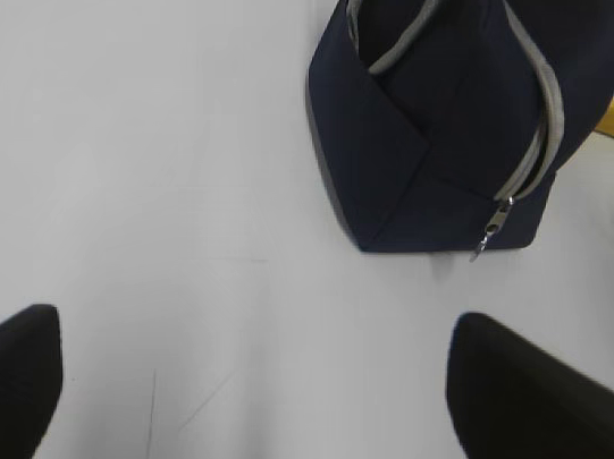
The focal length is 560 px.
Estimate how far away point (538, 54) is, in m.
0.272
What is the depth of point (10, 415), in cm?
9.8
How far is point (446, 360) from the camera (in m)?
0.313
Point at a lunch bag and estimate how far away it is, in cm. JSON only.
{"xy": [432, 117], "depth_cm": 29.3}
